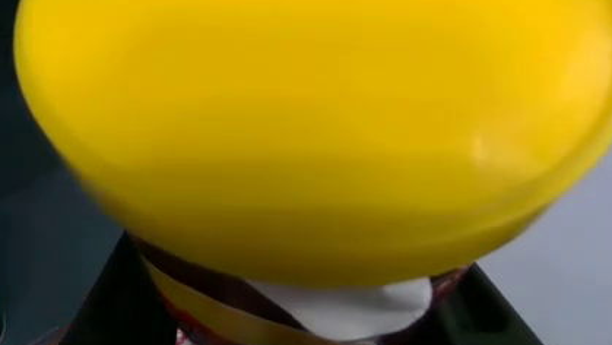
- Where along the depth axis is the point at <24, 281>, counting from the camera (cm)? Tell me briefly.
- Along the camera's viewing axis, the point at <24, 281> is 28.1cm out.
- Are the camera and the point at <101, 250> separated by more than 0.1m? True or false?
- true
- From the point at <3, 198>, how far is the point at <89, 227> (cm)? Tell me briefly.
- Taking depth into account, the point at <3, 198> and the point at <89, 227> are 7.8cm apart.
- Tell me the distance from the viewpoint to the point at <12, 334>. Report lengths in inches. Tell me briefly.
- From where the picture was taken, the point at <12, 334> is about 10.0in away.
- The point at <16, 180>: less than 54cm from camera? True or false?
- true
